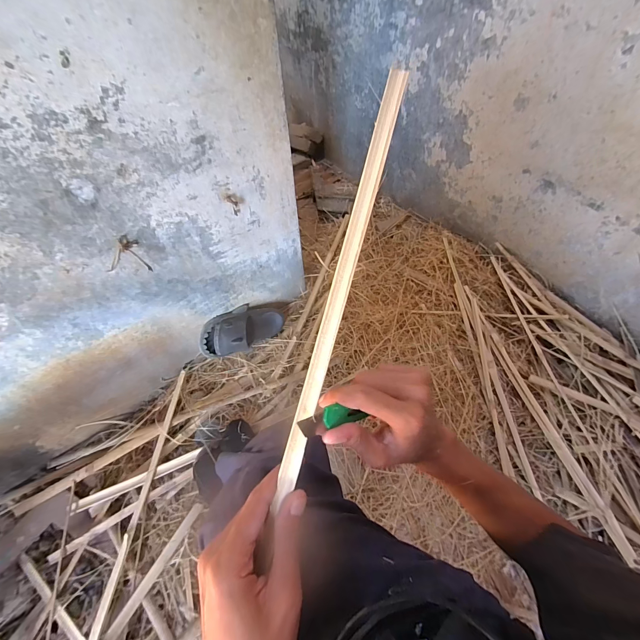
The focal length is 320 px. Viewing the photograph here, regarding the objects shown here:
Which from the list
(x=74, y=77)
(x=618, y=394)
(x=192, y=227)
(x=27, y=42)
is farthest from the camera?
(x=618, y=394)

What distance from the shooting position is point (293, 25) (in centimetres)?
143.0

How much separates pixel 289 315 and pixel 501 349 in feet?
2.339

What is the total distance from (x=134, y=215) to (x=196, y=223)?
130 mm

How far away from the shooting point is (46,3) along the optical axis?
393 millimetres

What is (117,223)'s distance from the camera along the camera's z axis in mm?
626

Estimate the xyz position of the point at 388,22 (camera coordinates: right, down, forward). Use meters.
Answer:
(0.244, -1.064, 1.082)

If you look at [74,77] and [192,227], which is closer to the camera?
[74,77]

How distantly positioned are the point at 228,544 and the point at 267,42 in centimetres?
75.4

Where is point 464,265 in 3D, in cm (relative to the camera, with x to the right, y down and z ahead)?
(54.5, -21.0, 117.5)

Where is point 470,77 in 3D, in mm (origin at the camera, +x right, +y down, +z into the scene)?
(483, -776, 967)

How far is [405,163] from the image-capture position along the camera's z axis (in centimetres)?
137.3

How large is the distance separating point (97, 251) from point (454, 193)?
3.987ft

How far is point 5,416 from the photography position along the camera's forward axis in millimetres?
762

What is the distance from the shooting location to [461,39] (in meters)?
0.933

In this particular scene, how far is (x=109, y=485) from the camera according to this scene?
93.6cm

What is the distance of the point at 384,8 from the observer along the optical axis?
1.066 metres

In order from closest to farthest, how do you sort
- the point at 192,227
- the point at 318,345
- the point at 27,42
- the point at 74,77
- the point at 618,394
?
the point at 318,345
the point at 27,42
the point at 74,77
the point at 192,227
the point at 618,394

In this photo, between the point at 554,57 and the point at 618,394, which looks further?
the point at 618,394

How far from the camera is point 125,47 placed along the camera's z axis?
1.515 ft

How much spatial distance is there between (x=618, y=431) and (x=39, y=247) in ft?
4.708

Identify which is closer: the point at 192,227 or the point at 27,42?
the point at 27,42

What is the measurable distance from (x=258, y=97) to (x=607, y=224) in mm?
1019
